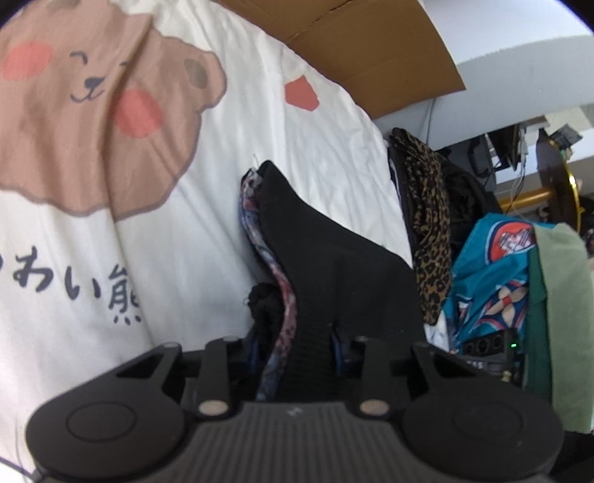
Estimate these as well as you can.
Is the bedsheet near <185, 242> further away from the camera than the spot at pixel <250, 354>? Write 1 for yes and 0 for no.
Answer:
1
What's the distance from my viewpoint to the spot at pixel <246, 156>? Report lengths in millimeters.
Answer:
196 mm.
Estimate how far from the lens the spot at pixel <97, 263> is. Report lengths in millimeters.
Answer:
100 mm.
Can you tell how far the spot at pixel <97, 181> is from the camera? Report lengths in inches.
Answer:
4.1 in.
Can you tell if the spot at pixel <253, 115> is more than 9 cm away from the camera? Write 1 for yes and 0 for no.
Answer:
1
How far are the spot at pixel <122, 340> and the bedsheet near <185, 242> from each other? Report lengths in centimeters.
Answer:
6.4 cm.
